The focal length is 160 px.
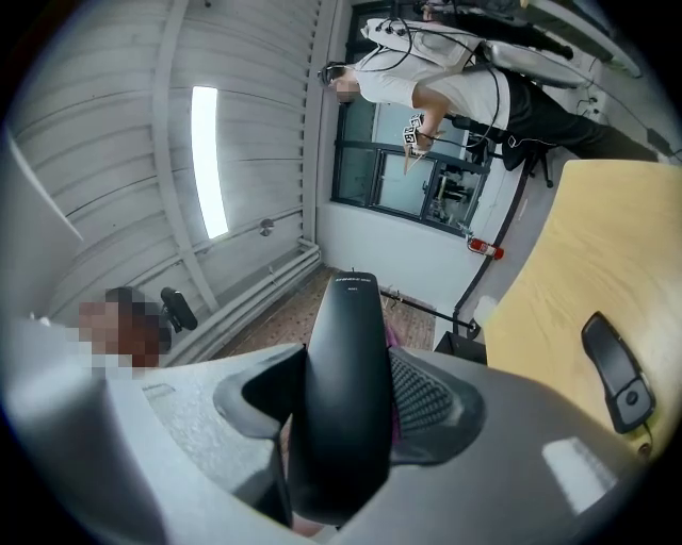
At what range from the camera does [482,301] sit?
0.94 m

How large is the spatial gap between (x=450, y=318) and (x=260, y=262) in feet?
7.86

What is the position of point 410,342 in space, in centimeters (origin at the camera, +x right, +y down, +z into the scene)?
(74.5, 87.5, 166.7)

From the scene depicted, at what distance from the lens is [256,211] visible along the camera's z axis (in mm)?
1629

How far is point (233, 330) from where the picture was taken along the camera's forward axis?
1388mm

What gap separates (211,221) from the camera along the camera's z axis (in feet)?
3.06

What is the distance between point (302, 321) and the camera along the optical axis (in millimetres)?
1744

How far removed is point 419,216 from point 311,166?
5.208 feet

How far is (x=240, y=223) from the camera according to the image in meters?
1.50

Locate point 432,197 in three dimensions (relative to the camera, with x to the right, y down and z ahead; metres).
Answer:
(1.077, -0.868, 1.771)

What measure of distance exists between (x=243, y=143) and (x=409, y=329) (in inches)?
107.11

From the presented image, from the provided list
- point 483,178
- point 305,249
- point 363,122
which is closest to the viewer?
point 483,178

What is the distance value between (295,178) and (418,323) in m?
2.52

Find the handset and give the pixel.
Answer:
[346, 382]

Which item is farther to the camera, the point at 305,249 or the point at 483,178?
the point at 305,249

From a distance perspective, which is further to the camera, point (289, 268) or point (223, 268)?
point (289, 268)

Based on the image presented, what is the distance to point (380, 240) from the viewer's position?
6.830 ft

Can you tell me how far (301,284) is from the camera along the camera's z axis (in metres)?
2.25
